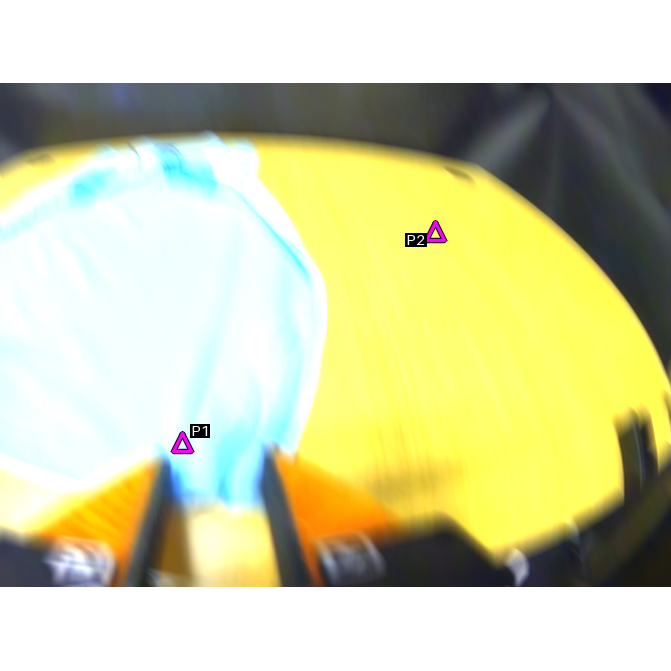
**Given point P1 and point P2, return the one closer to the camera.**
Point P1 is the nearer one.

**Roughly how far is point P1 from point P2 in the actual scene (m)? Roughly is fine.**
Around 0.36 m, point to point.

